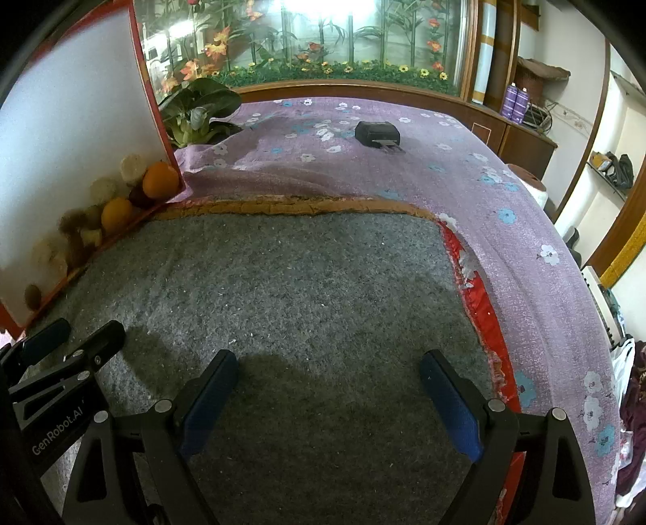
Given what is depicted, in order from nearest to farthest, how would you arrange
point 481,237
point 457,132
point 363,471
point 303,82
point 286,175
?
point 363,471, point 481,237, point 286,175, point 457,132, point 303,82

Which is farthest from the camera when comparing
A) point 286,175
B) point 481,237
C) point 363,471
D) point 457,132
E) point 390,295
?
point 457,132

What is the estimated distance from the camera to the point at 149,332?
0.394 ft

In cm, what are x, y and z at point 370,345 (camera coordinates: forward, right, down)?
(11.8, 2.2, 2.8)

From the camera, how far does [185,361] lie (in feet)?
0.37

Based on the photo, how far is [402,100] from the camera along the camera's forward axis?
0.90 meters

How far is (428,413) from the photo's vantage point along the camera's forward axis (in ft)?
0.32

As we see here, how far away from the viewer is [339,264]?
0.486 ft

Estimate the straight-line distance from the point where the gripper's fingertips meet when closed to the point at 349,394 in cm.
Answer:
2.9

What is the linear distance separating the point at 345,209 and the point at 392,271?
2.27 inches

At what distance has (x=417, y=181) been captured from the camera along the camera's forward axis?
22.1 centimetres

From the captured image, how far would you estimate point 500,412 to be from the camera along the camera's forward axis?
0.06m

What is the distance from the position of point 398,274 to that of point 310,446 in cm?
10.4

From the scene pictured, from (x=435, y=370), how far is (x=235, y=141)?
1.086 ft

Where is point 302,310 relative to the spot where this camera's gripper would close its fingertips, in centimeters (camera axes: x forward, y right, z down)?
(0.2, -1.3, -2.4)

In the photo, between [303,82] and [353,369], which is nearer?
[353,369]

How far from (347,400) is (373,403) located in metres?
0.01

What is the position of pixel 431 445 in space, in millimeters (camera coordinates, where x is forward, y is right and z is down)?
(87, 47, 70)

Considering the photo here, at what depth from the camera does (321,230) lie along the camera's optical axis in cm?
16.4

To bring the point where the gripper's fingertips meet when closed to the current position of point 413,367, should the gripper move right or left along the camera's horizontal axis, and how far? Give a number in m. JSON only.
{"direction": "right", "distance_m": 0.041}

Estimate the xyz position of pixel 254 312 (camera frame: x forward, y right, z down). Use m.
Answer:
(0.130, -0.039, 0.014)

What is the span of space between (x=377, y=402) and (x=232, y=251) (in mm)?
126

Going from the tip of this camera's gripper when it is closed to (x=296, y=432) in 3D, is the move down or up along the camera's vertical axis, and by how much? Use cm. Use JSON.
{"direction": "down", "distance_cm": 2.6}

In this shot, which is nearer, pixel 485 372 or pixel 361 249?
pixel 485 372

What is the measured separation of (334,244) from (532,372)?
0.15m

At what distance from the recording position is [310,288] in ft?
0.46

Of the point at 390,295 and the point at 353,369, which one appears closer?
the point at 353,369
